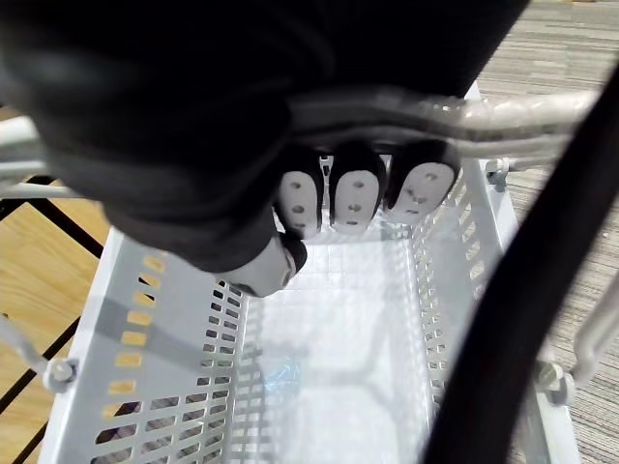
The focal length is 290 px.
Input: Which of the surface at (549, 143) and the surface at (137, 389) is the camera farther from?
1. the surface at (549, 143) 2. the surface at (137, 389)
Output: 2
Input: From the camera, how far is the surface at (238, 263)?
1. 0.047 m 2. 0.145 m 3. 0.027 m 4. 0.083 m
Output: 4
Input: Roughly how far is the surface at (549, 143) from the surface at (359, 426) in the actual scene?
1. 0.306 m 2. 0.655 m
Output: 1
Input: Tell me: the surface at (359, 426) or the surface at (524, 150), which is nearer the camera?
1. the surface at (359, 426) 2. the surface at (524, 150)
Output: 2
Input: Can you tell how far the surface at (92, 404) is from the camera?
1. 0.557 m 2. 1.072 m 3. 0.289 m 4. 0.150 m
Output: 4
